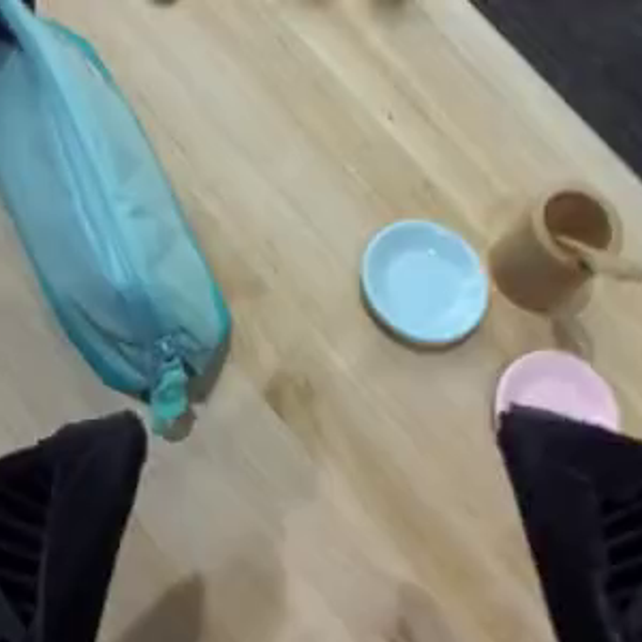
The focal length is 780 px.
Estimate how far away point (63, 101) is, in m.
0.358
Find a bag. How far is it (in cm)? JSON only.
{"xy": [116, 255], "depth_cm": 34.2}
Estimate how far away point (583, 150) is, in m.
0.544
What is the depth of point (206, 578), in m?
0.394
